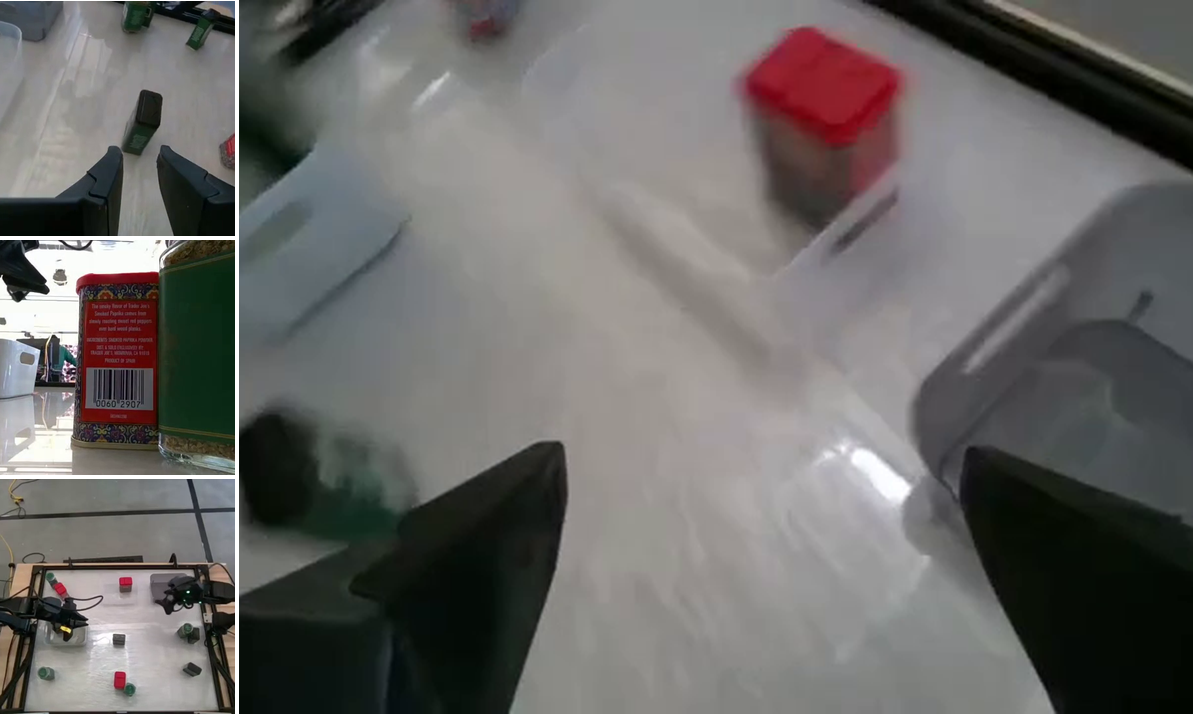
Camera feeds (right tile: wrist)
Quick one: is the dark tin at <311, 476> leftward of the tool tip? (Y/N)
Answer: Y.
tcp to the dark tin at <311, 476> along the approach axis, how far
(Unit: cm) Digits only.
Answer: 13.8
